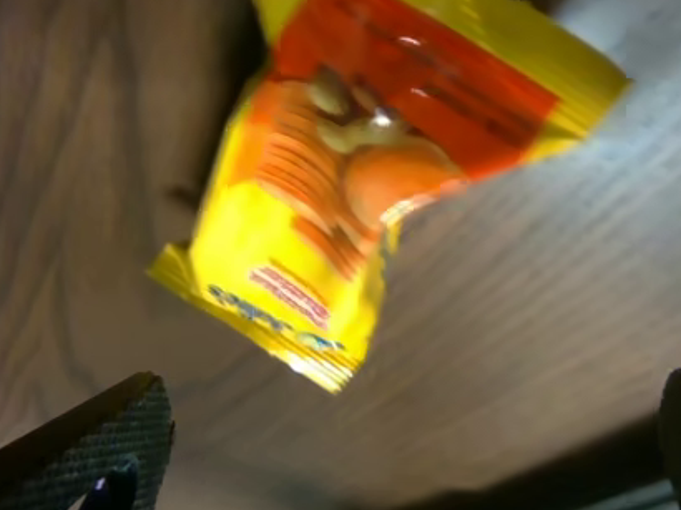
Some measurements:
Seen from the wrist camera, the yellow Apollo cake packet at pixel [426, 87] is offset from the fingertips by 3 millimeters right.
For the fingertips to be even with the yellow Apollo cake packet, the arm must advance 18 millimeters.
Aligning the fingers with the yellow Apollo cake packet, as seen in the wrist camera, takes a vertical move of 53 millimeters up.
